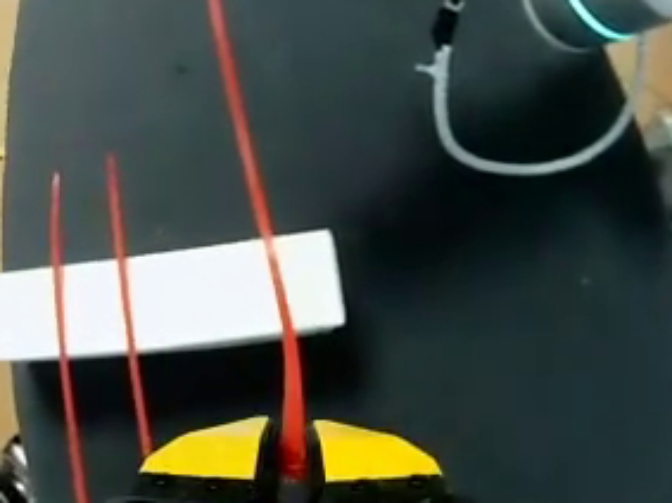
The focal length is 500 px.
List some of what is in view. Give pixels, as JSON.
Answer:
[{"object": "red tape", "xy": [243, 129]}]

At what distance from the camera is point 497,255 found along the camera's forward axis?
448mm

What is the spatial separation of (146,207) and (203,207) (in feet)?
0.173

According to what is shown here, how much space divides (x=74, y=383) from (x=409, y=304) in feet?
0.986

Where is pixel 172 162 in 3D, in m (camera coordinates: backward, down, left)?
(-0.437, -0.080, 0.149)

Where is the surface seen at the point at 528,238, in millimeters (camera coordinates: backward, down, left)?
(-454, -10, -182)

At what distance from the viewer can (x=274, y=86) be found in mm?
462

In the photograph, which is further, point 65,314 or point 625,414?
point 625,414

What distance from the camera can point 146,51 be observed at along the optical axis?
18.04 inches

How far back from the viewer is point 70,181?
0.423m

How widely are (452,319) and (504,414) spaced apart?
10.1 centimetres

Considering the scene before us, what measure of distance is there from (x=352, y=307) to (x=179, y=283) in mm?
165

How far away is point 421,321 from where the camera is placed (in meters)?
0.429

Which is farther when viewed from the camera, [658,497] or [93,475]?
[658,497]

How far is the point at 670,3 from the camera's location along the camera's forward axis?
0.250 m

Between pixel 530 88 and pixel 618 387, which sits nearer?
pixel 618 387

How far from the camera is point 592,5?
0.313 metres

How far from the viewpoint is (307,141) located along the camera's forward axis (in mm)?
453
